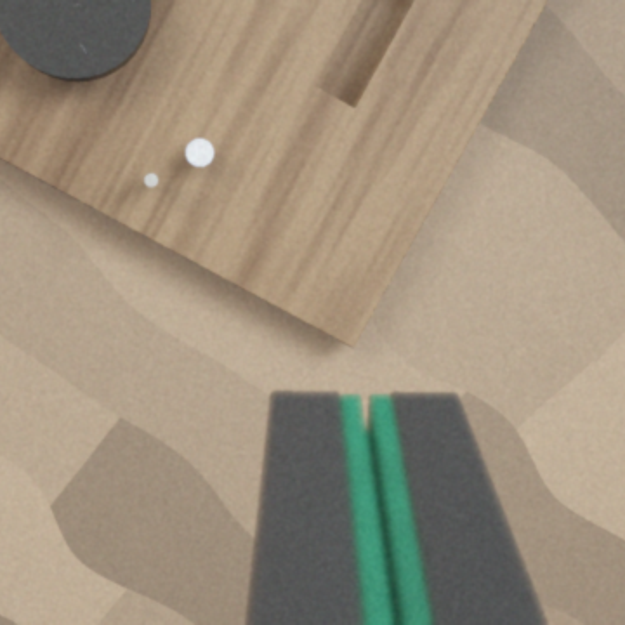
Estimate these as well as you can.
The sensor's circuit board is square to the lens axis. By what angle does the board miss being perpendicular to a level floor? 78°
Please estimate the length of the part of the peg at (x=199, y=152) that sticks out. 0.9 cm
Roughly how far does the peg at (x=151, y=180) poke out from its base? 1.9 cm
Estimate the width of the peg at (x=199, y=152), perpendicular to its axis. 0.9 cm
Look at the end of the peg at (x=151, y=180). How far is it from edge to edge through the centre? 0.4 cm
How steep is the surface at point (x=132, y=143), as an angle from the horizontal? 0°
